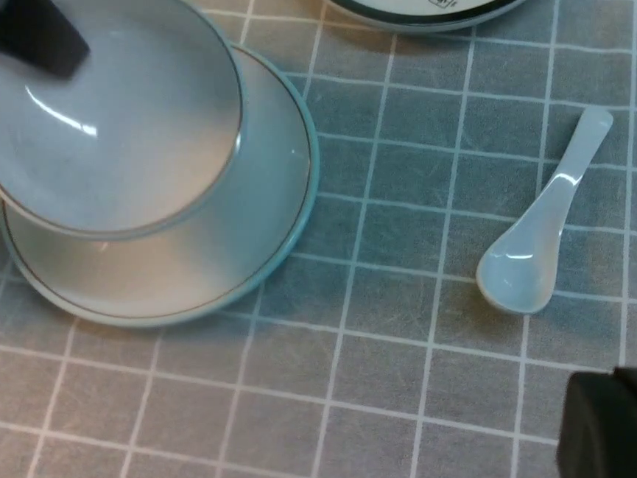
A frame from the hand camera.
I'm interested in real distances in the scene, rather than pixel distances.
Euclidean point (524, 96)–point (608, 151) = 0.059 m.
point (608, 151) range from camera = 0.376 m.
point (431, 18) z distance from camera = 0.397 m.
point (530, 71) z distance from camera = 0.401 m.
